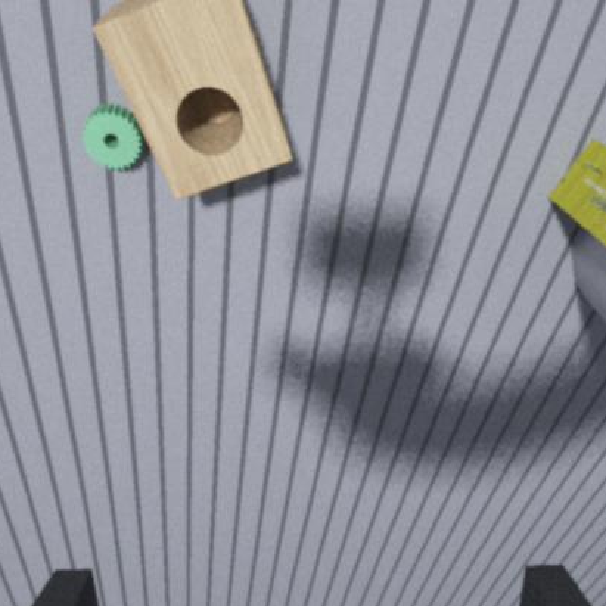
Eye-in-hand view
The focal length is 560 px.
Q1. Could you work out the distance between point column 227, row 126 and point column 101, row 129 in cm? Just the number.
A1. 6.7

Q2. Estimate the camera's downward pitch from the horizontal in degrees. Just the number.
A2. 55

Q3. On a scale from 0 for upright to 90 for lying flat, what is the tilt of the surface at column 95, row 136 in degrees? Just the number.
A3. 89

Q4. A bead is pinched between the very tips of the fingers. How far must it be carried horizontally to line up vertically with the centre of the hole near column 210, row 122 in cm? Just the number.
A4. 2.1

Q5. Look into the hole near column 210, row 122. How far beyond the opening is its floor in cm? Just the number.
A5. 4.9

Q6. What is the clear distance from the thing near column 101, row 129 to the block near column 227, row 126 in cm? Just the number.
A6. 1.2

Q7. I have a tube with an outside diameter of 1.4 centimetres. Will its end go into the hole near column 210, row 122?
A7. yes

